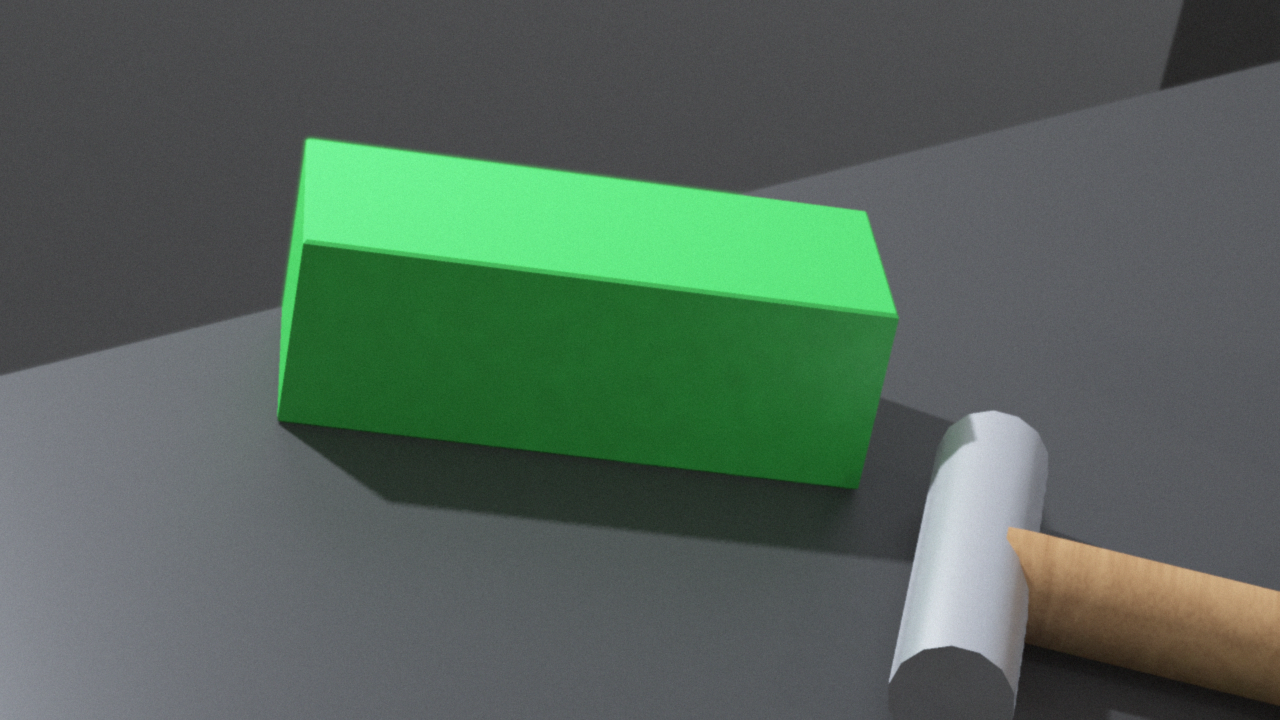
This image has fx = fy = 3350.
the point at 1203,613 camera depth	73.6 cm.
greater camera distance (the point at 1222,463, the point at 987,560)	The point at 1222,463.
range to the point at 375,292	76.8 cm.
